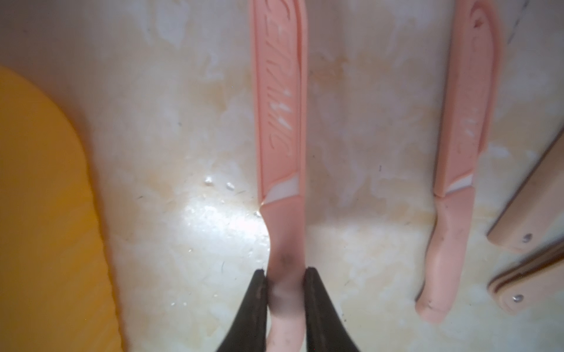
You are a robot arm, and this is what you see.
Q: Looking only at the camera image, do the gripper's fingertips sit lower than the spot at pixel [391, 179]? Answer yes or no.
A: Yes.
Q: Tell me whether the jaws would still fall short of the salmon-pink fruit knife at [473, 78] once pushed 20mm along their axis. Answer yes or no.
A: Yes.
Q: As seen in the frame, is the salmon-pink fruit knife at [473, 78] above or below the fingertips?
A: Above.
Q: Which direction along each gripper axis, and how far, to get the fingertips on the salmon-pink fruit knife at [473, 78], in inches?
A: Right by 3.5in / up by 3.3in / forward by 1.5in.
